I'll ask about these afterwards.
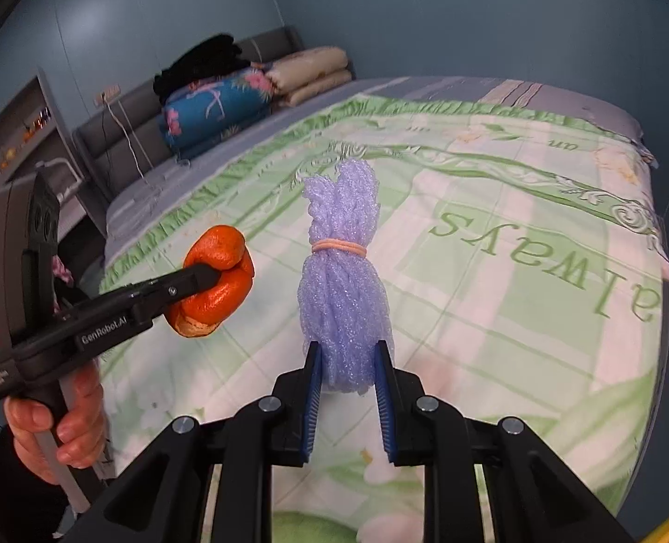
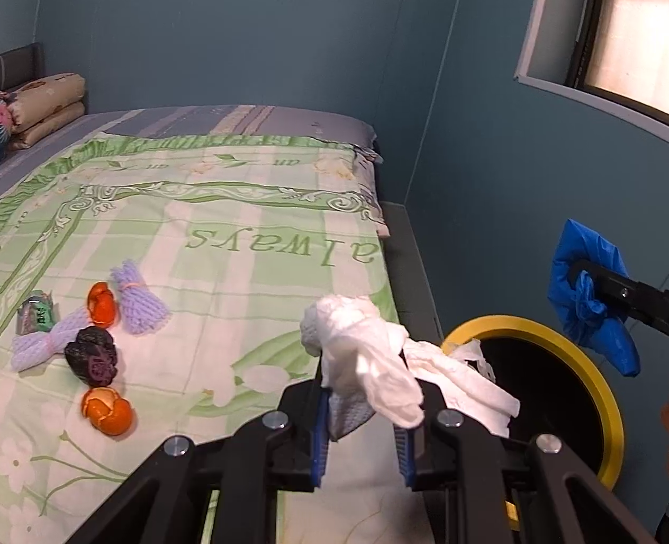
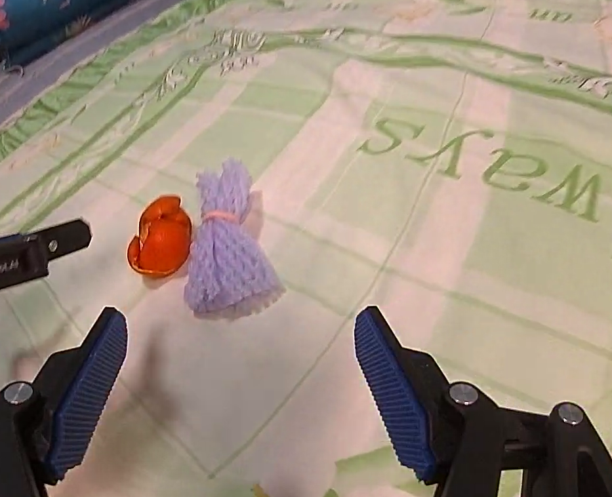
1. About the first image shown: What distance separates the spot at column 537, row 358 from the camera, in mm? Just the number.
204
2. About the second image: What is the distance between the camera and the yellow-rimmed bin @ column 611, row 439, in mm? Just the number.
235
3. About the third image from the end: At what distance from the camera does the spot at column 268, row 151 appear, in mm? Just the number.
868
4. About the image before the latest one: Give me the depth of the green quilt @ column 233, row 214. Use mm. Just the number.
597
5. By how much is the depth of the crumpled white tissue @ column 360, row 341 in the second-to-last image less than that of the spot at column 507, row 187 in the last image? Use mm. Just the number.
186
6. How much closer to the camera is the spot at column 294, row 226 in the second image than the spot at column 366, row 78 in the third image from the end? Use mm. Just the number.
1051
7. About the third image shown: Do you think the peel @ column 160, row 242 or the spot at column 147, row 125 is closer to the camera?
peel @ column 160, row 242
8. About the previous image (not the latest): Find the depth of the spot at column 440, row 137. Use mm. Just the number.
1337
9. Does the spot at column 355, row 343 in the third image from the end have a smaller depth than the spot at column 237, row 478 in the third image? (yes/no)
Yes
